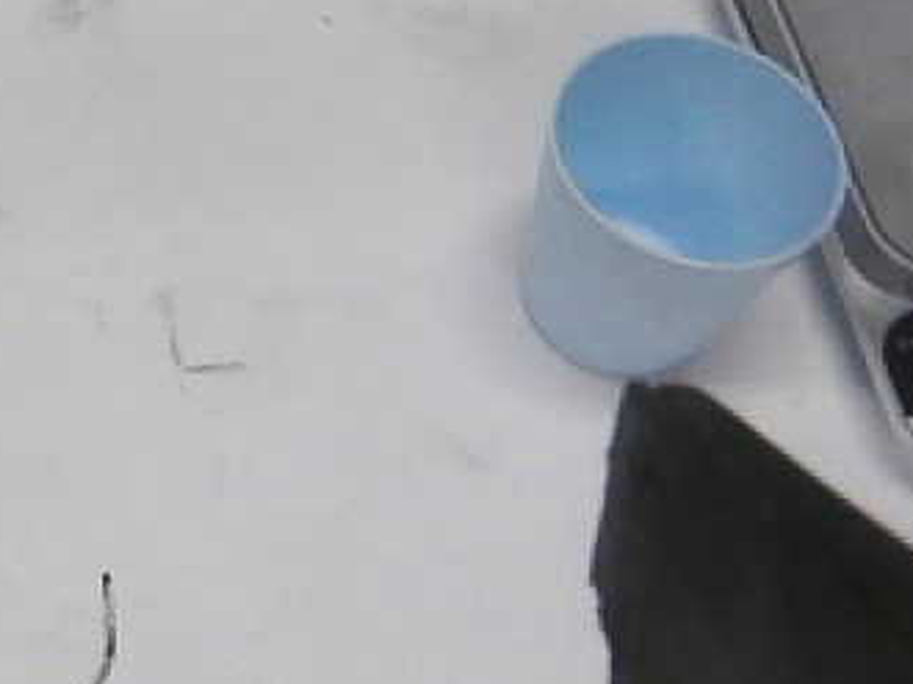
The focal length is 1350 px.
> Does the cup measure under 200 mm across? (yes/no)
Yes.
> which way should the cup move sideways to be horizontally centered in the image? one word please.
left
